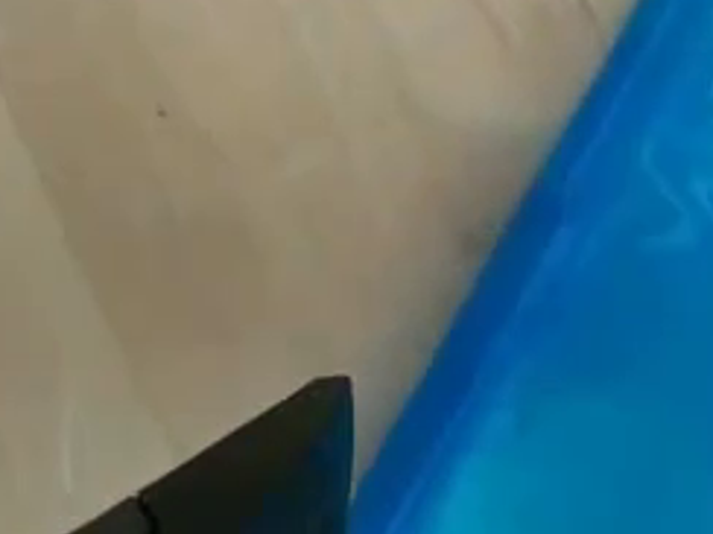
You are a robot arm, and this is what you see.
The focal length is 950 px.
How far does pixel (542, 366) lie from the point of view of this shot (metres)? About 0.139 metres.
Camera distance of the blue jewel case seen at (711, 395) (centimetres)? It's about 14.7 centimetres away.
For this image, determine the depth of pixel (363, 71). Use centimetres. 12.8 centimetres or so.
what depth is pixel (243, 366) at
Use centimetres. It's roughly 13.1 centimetres from the lens.
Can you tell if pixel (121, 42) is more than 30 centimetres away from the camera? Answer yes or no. no
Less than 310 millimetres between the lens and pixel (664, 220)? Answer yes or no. yes
